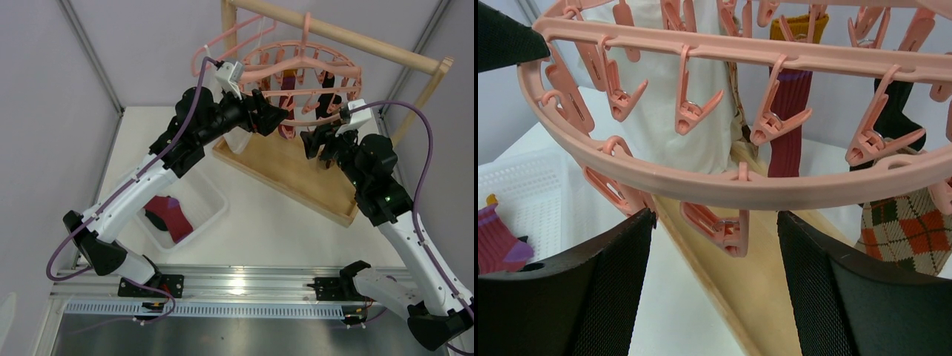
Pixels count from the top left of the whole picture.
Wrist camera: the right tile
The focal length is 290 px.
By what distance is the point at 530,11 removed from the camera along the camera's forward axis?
74.6cm

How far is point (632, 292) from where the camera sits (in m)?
0.115

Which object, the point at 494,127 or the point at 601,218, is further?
the point at 494,127

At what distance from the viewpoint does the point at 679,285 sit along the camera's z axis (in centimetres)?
50.6

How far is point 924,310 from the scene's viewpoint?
0.160 ft

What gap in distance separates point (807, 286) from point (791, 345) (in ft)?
1.317

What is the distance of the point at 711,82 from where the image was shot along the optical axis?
0.458 metres

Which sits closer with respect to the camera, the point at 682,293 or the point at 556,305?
the point at 556,305

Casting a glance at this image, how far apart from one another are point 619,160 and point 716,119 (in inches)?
15.24

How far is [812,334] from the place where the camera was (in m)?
0.096

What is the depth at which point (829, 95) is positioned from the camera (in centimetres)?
60.5

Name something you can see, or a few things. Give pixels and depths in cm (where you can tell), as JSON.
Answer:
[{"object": "clip", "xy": [723, 226]}, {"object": "white camisole", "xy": [707, 144], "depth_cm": 54.1}, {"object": "ring", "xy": [811, 189]}]

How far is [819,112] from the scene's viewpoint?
64.4cm

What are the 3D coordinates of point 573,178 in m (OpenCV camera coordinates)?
(-0.325, -0.003, 0.645)

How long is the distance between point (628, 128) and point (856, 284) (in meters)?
0.465

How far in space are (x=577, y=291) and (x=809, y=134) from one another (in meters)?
0.693

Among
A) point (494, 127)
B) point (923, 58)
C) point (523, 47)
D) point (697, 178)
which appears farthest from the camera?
point (494, 127)

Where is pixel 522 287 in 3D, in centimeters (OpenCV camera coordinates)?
(-3.5, 1.9, 5.1)
